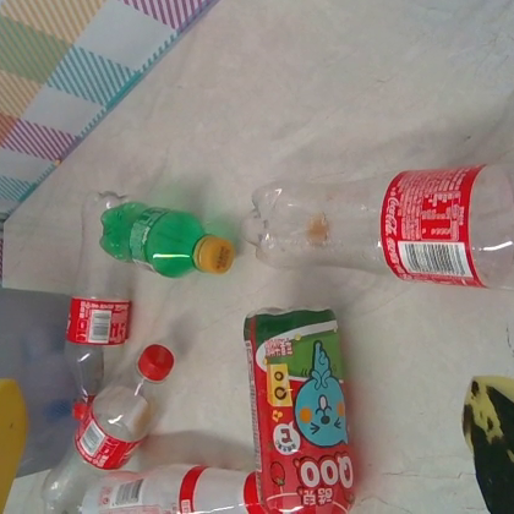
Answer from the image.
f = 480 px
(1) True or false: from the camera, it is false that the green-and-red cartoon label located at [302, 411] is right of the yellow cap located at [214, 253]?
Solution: false
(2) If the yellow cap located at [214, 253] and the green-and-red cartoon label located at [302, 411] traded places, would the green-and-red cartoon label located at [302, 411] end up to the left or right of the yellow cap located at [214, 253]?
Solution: left
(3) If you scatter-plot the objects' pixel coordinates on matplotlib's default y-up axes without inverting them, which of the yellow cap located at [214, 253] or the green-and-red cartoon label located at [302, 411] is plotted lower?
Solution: the yellow cap
